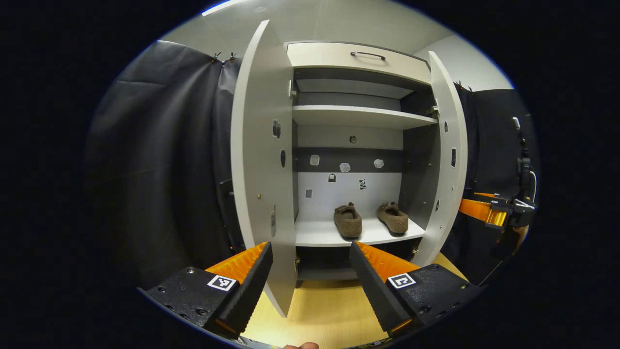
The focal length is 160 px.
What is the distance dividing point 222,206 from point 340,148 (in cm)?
66.4

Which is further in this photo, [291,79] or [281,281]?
[291,79]

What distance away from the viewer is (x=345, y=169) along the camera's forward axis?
0.654 meters

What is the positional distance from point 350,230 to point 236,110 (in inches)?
17.65

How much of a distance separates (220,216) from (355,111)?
0.817 meters

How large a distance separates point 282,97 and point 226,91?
582mm

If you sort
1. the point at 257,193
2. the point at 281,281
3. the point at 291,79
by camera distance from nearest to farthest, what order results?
the point at 257,193 → the point at 281,281 → the point at 291,79

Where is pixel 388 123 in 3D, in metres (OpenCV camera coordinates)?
(0.300, -0.233, 0.506)

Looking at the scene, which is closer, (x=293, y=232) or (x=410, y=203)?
(x=293, y=232)

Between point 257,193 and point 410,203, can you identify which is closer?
point 257,193

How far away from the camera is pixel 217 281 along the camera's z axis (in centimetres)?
5.9

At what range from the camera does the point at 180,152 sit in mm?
477

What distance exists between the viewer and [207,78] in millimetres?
508

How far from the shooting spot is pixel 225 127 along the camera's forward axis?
25.33 inches

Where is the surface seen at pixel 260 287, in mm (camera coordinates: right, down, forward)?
(-38, 95, 86)

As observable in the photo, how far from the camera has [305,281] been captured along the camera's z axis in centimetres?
57.2

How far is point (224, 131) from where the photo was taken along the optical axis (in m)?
0.646

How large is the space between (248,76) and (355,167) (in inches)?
23.20

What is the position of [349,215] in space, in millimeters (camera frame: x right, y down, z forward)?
(148, 160, 541)

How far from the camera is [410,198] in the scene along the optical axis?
0.562 meters

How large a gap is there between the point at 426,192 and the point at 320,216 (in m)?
0.444

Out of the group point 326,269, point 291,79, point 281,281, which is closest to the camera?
point 281,281

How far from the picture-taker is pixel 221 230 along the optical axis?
0.699 metres
